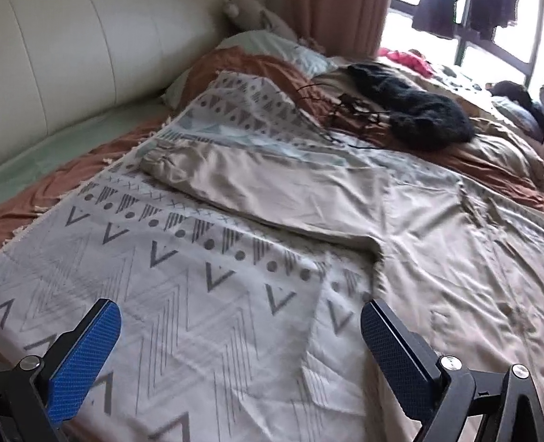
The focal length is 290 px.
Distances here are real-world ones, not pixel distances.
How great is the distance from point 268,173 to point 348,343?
37.2cm

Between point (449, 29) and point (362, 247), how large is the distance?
75.64 inches

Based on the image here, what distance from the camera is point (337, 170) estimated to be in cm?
62.8

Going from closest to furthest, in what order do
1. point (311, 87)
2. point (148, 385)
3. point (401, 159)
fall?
point (148, 385), point (401, 159), point (311, 87)

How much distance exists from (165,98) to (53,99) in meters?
0.430

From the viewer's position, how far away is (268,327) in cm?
30.5

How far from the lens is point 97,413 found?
7.09 inches

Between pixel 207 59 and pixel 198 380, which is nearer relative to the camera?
pixel 198 380

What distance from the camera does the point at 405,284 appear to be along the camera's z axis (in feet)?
1.270

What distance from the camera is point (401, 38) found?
6.154 ft

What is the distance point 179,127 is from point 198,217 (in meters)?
0.331

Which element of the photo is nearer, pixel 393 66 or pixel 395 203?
pixel 395 203

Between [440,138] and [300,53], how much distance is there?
0.563 m

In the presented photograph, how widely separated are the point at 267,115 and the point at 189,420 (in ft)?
2.346

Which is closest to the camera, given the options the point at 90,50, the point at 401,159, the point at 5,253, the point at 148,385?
the point at 148,385

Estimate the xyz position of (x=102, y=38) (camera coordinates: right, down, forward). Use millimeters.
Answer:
(-395, -444, 513)

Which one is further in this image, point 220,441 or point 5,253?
point 5,253

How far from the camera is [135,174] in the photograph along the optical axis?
48.2 cm

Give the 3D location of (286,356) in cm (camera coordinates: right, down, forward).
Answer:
(1.8, 13.9, 27.8)

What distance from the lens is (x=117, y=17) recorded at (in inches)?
21.15

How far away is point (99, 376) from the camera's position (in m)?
0.210

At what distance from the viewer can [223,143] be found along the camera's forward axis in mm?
626

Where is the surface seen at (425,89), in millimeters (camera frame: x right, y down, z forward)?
(889, -728, 1358)
